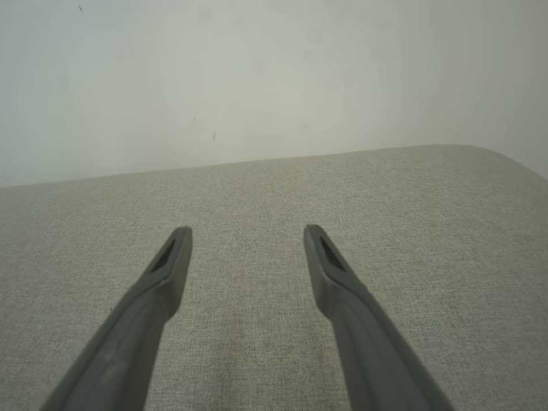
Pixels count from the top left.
Q: Range to the spot at pixel (8,132)?
A: 20.7 inches
Q: Tell me the distance from the viewpoint to the spot at pixel (142,37).
A: 17.9 inches
Q: How far is the spot at pixel (448,184) from where the picture was taken?
A: 12.4 inches
Q: please estimate depth for the spot at pixel (251,261)
A: 9.0 inches
Q: what is distance of the spot at pixel (280,228) to the camera
A: 10.2 inches
